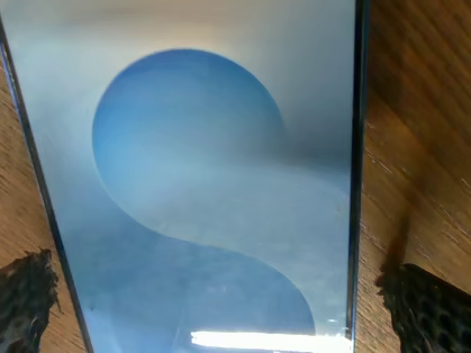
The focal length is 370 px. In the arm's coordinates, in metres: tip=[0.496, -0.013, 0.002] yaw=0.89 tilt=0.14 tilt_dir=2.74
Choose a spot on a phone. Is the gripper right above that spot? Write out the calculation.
Phone: at (184, 50)
Where the gripper would land: (223, 266)
Error right in the picture ≈ -0.010 m
Error up in the picture ≈ 0.058 m
Picture right, in the arm's axes = (cos(yaw), sin(yaw)) = (cos(0.89), sin(0.89)) = (0.629, 0.777)
Picture up, in the arm's axes = (-sin(yaw), cos(yaw)) = (-0.777, 0.629)
Move = error right × picture right + error up × picture up = -0.010 × (0.629, 0.777) + 0.058 × (-0.777, 0.629) = (-0.051, 0.029) m
Target = tip + move = (0.496, -0.013) + (-0.051, 0.029) = (0.445, 0.016) m
Distance to move = √((-0.051)² + 0.029²) = 0.059 m
Lined up (within 0.02 m)? 0.059 ≥ 0.02, so no
